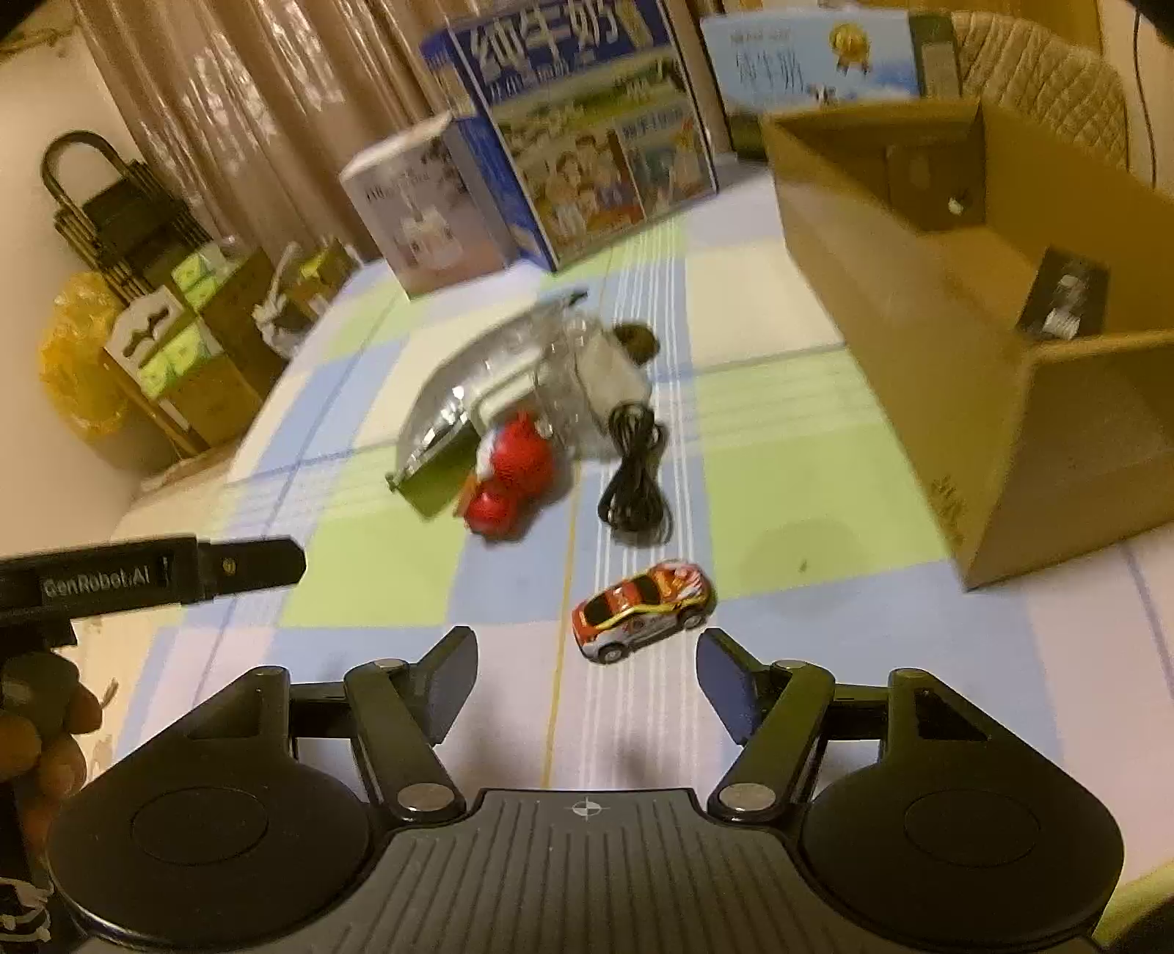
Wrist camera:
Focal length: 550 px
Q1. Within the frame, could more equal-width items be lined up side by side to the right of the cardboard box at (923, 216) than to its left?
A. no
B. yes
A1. A. no

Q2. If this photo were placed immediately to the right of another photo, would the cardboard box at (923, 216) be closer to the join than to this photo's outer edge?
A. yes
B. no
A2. B. no

